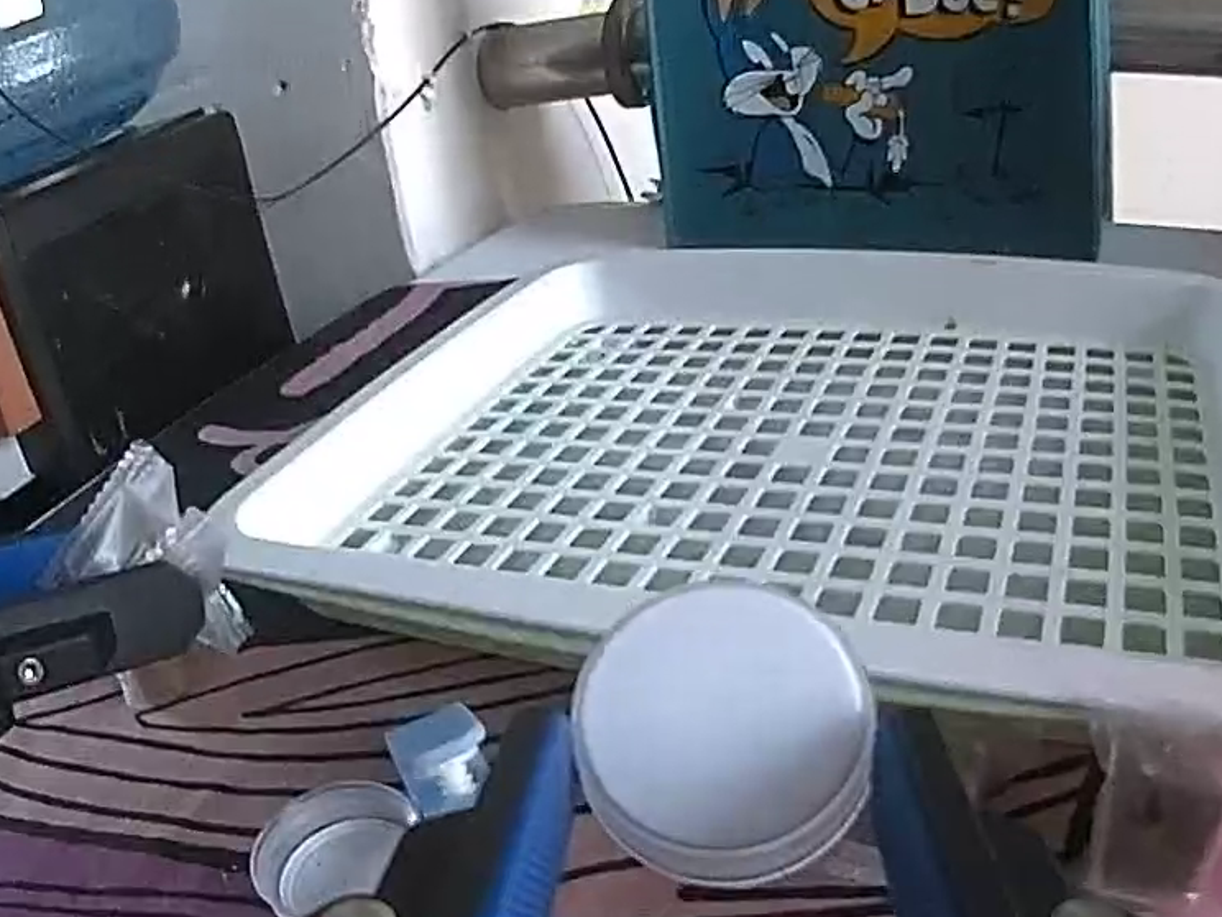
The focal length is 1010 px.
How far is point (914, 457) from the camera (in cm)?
32.0
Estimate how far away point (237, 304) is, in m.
0.59
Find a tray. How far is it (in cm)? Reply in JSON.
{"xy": [1050, 492], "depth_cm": 29.1}
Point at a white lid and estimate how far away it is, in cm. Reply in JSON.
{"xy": [721, 714], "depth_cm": 12.4}
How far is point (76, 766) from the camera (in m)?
0.24
